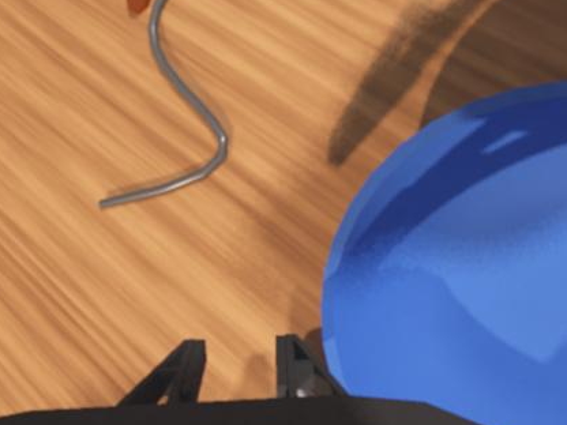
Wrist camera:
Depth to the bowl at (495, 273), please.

about 12.8 cm

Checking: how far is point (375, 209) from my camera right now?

about 12.0 cm

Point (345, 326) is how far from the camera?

about 12.3 cm

